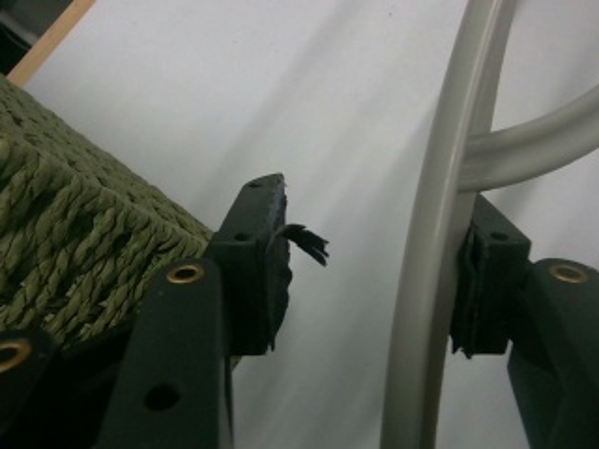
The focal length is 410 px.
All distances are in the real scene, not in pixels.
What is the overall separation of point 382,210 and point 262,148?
7.4cm

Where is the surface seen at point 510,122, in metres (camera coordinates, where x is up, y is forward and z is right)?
(0.041, 0.155, 0.084)

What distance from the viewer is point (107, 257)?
10.3 centimetres

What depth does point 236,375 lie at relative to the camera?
0.162 m

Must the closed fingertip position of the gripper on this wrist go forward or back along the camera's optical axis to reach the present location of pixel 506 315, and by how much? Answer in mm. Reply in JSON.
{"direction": "back", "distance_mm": 34}

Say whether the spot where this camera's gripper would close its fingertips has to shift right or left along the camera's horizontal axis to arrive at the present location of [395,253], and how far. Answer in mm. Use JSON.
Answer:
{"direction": "right", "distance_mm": 19}

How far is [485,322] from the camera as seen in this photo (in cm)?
7.8

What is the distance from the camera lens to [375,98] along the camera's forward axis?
189 mm

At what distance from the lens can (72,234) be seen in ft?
0.309

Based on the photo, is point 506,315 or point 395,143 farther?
point 395,143

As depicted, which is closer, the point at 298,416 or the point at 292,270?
the point at 298,416

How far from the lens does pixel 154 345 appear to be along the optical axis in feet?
0.203

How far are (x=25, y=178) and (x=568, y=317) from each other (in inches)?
3.92

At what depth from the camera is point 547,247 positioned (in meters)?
0.132

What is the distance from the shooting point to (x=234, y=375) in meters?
0.162

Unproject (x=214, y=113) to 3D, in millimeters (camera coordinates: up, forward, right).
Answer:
(63, 233, -48)

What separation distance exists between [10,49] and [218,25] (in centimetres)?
138.7

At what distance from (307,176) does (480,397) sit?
0.112 metres

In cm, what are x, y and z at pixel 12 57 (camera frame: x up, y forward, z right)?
(52.1, 130.8, -89.0)

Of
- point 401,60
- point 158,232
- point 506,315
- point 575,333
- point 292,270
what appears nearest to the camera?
point 575,333

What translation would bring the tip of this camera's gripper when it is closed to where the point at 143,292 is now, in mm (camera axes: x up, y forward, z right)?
(-12, 2, -61)

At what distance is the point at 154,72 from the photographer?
0.907ft

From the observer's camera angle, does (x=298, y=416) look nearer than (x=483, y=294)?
No

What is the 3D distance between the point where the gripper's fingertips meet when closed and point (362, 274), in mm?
47

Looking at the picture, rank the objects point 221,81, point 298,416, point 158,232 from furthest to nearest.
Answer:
point 221,81, point 298,416, point 158,232

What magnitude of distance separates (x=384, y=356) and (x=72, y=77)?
31.6 centimetres

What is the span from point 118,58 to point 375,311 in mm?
271
